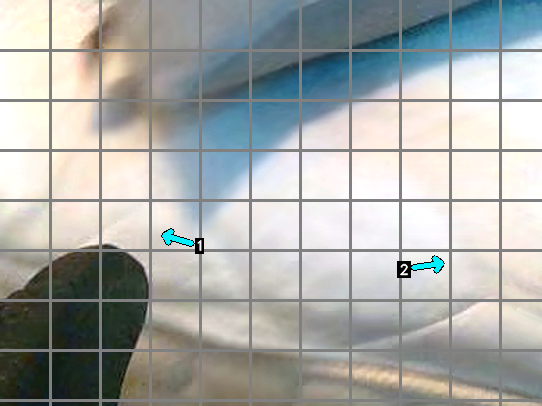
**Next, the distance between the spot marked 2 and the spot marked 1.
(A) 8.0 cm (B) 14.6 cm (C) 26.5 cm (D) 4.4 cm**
(B)

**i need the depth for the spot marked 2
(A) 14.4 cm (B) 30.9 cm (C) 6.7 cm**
(B)

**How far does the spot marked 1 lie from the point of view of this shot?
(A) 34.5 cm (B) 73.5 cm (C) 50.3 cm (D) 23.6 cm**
(A)

